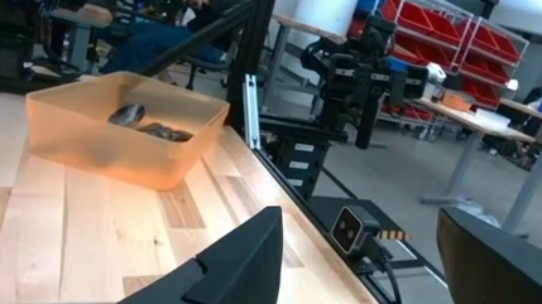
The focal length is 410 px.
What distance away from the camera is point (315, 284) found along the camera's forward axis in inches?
16.05

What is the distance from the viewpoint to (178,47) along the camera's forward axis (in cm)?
74.2

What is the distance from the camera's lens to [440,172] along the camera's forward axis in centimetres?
420.5

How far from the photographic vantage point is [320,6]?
460.6 centimetres

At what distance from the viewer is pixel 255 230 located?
90 millimetres

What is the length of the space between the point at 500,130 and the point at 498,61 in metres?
2.423

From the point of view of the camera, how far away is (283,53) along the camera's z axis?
14.126 ft

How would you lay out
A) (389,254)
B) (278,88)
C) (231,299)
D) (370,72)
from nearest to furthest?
(231,299), (389,254), (370,72), (278,88)

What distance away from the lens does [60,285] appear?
328 mm

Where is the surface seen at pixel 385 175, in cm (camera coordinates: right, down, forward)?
(106.4, 22.2, 367.7)

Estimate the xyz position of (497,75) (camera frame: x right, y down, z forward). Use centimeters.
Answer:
(292.6, -100.1, 496.3)

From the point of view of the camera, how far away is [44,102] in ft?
1.709

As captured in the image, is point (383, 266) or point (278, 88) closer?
point (383, 266)

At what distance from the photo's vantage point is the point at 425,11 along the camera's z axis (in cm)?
476.8

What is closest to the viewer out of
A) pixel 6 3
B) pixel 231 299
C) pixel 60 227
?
pixel 231 299

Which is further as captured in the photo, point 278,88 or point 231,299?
point 278,88

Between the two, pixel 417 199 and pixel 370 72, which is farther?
pixel 417 199

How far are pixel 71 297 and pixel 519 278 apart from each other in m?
0.329

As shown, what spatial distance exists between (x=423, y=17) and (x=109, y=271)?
515.1 cm

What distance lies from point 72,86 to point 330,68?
484 mm

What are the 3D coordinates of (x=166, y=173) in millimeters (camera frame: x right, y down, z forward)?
(-121, 25, 503)

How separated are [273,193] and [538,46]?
552.1 cm

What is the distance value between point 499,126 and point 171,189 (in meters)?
3.241
